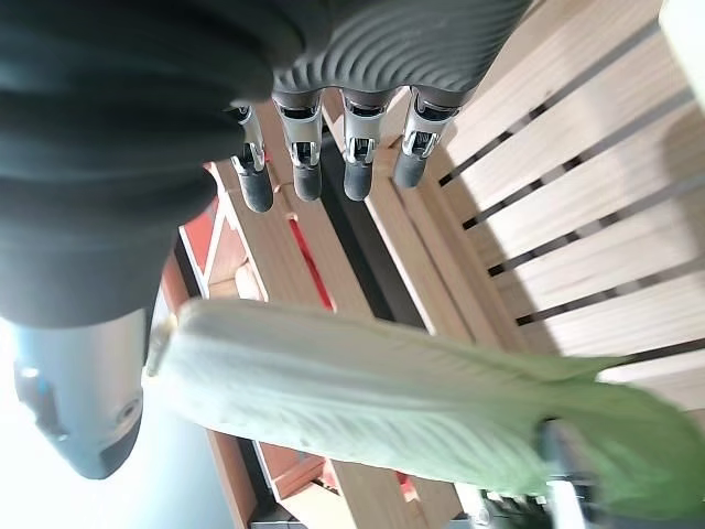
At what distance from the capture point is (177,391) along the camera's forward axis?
9.2 centimetres

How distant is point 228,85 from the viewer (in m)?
0.055

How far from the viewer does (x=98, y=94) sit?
46 mm

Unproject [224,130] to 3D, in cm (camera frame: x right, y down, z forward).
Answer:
(-1.9, -2.5, 5.9)

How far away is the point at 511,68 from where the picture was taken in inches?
15.22

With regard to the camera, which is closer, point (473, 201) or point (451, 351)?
point (451, 351)

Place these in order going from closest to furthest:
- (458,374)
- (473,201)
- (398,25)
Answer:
(398,25), (458,374), (473,201)

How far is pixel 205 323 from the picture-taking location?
0.279 feet

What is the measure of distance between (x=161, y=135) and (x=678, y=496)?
0.711 feet

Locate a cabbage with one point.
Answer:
(386, 409)

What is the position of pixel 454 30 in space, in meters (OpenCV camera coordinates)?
(0.023, -0.047, 0.066)

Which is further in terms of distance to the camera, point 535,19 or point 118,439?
point 535,19

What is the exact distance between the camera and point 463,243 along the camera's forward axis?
0.491 metres

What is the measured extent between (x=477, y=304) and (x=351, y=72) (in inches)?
17.31

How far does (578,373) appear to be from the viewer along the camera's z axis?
149mm

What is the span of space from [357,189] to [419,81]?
94mm

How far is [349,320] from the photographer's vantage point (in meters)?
0.109

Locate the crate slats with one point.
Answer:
(573, 220)

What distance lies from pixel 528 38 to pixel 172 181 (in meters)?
0.429
